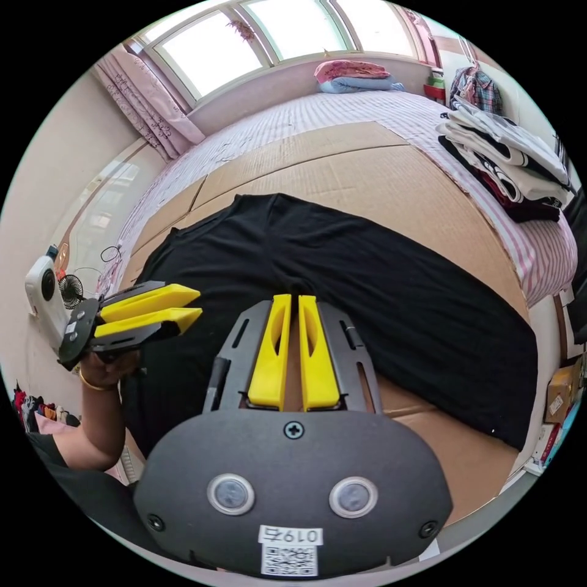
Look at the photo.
### At what distance from the camera does the point at (439, 313) appear?
13.5 centimeters

### How far is the point at (297, 392) from me, looking through this camera?
15.8 centimeters

### what is distance of the point at (286, 449) to the camera
3.8 centimeters

### which one closer to camera, the point at (426, 236) or the point at (408, 403)?
the point at (408, 403)

### Tell me how far it is between the point at (439, 313) and the point at (393, 307).
5.1 centimeters

